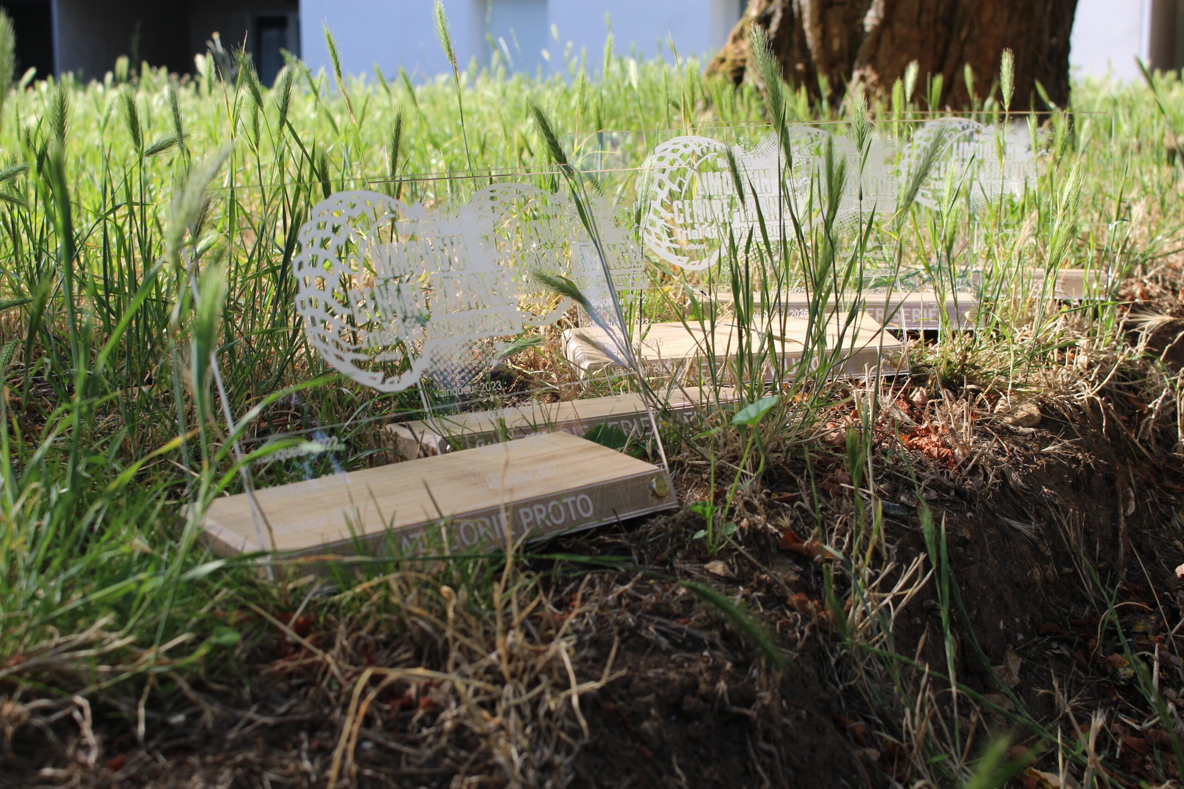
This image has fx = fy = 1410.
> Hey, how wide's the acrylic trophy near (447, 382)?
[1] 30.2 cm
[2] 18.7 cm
2
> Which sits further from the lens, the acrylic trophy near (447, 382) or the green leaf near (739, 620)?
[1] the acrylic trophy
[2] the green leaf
1
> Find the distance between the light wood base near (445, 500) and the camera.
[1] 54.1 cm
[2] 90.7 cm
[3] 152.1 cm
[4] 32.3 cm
1
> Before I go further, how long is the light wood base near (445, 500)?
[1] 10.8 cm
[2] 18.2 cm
2
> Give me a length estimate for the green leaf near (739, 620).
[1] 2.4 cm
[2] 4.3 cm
2
